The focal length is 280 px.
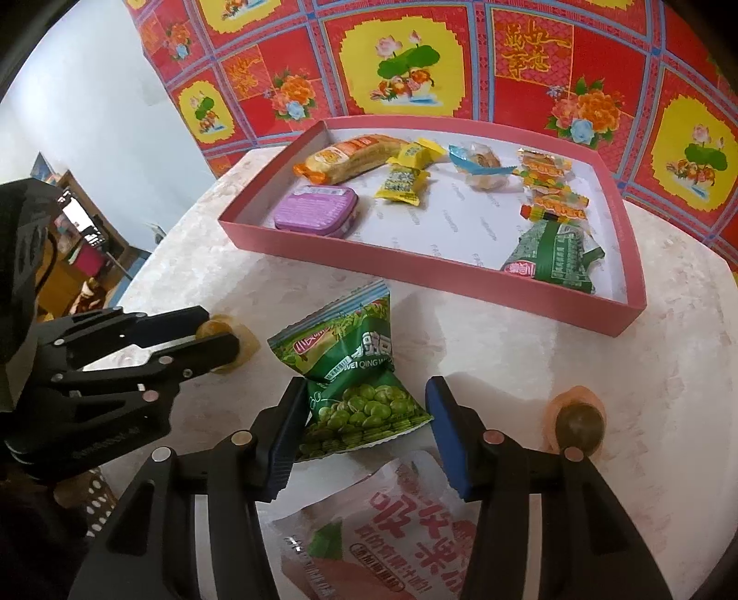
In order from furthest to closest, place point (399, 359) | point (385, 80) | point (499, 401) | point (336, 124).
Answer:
point (336, 124), point (385, 80), point (399, 359), point (499, 401)

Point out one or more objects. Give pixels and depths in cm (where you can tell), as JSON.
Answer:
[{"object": "clear wrapper", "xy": [577, 425]}, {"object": "pink-and-white pouch", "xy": [383, 526], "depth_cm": 7.7}, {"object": "green pea packet", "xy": [355, 379], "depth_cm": 10.6}, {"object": "pink tray", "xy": [461, 277], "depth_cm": 13.5}, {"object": "purple tin", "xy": [316, 210], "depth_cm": 18.5}]

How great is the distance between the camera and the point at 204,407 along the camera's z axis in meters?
0.143

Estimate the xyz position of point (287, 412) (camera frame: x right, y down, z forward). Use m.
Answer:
(-0.029, 0.035, 0.090)

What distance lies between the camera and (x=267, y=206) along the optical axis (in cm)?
22.7

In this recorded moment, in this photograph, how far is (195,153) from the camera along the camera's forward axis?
1.260ft

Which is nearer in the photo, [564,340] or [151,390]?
[151,390]

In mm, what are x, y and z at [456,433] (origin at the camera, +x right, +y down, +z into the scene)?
(26, 38, 78)

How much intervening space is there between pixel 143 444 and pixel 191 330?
99mm

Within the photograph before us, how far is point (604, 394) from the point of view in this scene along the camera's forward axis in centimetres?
10.6

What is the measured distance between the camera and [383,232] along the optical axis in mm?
185

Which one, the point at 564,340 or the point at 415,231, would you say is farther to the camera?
the point at 415,231

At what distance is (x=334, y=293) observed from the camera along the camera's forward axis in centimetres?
16.8

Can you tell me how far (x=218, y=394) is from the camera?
14.6 cm

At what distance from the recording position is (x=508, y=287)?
0.126m

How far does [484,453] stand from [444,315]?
8.8 cm

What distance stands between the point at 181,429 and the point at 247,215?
0.170 m
